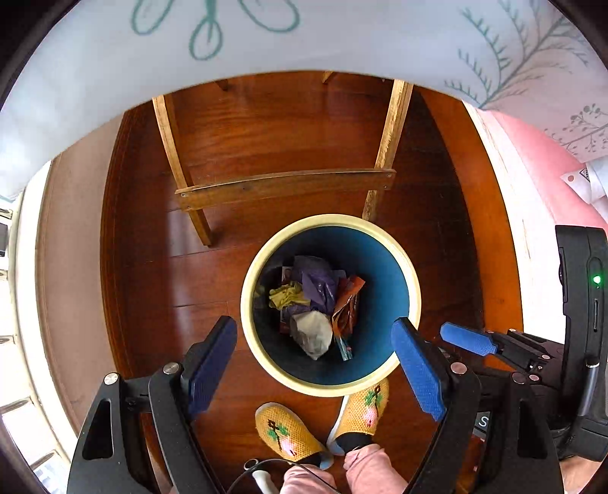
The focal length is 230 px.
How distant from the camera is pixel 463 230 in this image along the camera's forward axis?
0.586m

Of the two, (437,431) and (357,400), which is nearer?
(437,431)

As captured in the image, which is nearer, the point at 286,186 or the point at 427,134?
the point at 286,186

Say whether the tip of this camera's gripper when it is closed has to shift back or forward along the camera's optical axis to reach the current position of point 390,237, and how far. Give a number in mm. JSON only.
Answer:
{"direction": "forward", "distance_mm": 161}

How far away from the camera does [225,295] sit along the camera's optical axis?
488 millimetres

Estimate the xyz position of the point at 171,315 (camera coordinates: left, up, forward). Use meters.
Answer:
(0.330, -0.129, 0.462)

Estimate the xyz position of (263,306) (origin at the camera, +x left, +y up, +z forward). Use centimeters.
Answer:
(7.7, -7.3, 35.2)

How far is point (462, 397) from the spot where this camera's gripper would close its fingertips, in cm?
9.0

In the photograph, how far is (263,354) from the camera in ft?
0.815

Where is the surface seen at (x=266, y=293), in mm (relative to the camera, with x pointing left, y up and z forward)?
(78, -56, 384)

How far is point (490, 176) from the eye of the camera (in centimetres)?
33.8

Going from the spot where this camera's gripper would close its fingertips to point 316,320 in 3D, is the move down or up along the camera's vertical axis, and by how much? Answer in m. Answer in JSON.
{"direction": "down", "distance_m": 0.070}

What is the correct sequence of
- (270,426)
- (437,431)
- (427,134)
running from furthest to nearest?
(427,134) → (270,426) → (437,431)

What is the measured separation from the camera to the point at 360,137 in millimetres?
578

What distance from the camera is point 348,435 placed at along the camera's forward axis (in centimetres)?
40.7

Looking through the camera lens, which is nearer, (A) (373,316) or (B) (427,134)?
(A) (373,316)

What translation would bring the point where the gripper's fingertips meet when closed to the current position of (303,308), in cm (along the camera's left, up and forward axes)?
(1.9, -5.2, 28.0)

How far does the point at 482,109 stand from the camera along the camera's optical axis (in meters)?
0.054

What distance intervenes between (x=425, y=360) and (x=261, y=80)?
2.633ft

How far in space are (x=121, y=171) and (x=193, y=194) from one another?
0.367 m

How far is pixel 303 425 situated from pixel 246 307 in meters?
0.382

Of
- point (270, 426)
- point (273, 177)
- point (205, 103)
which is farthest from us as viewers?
point (205, 103)

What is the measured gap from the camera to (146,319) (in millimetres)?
447

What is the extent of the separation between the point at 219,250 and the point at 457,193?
0.689 meters

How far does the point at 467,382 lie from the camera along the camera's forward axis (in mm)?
62

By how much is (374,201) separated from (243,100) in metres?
0.485

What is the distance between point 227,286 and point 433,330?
523 mm
